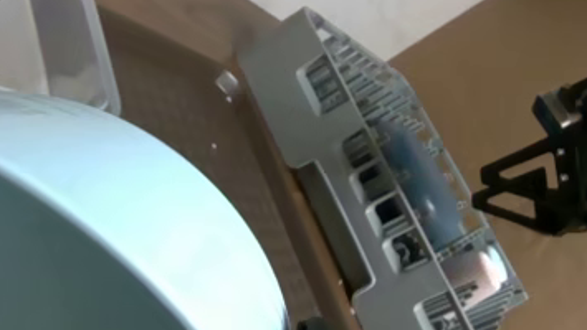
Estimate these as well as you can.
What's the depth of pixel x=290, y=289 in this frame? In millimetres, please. Approximately 468 millimetres
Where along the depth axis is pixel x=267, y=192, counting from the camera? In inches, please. Approximately 20.7 inches
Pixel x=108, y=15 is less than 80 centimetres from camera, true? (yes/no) Yes
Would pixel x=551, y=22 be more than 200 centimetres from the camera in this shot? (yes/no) No
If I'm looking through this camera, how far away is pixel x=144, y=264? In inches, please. Approximately 2.6 inches
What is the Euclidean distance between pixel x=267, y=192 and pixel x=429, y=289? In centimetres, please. Approximately 19.0 centimetres
